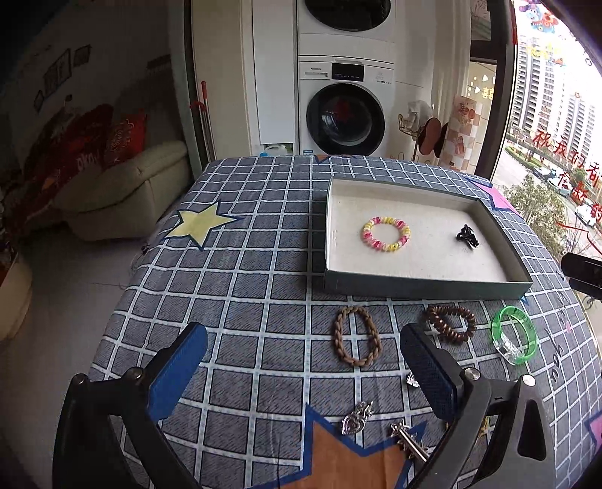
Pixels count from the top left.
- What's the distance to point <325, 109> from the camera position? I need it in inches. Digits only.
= 45.9
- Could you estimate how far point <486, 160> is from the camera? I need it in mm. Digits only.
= 915
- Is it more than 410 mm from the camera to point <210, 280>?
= No.
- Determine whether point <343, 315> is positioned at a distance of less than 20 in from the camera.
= Yes.
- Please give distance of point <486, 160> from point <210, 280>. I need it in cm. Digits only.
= 143.0
